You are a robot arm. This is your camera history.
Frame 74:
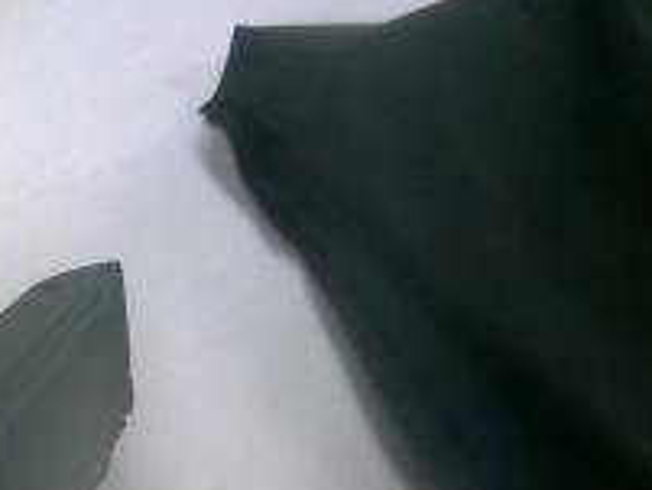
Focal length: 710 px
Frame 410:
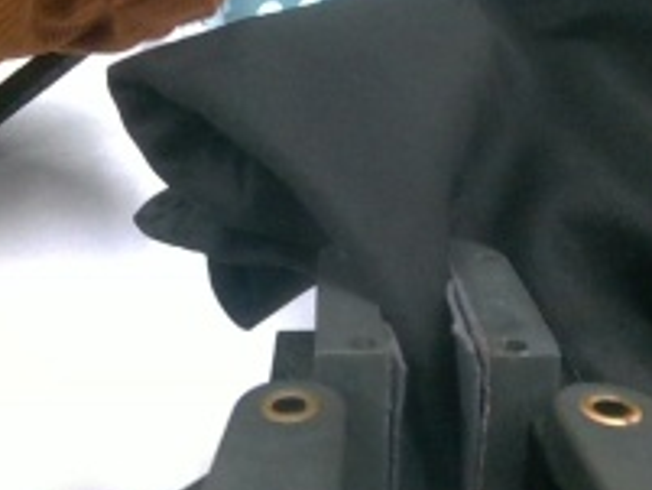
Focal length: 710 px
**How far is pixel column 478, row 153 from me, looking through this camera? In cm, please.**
12.7 cm

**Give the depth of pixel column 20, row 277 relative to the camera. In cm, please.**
25.1 cm

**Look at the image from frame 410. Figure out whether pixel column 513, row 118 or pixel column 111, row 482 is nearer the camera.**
pixel column 513, row 118

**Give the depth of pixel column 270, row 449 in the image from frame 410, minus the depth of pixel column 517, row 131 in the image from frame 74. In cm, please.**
-9.6 cm

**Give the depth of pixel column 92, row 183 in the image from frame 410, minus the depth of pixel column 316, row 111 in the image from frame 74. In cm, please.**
11.7 cm

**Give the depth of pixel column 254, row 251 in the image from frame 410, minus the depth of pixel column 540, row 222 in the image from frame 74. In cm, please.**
-2.8 cm

